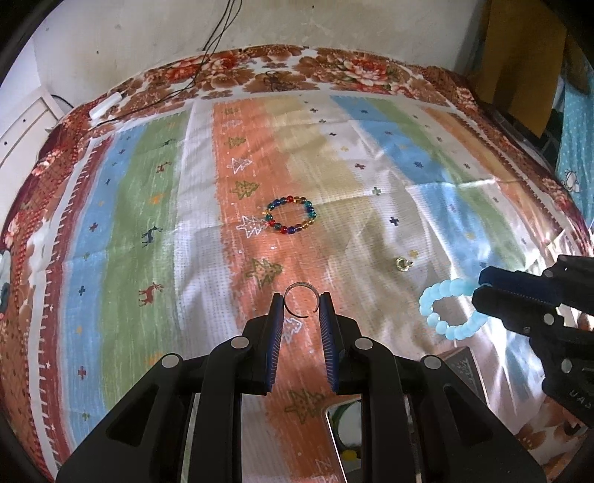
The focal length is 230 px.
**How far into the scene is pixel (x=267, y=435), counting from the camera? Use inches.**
6.2in

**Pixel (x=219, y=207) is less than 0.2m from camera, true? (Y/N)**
N

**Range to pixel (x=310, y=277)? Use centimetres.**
25.7cm

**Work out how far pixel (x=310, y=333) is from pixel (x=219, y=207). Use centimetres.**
20.6cm

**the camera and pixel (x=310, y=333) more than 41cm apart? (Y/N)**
N

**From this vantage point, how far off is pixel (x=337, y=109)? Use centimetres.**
49.6cm

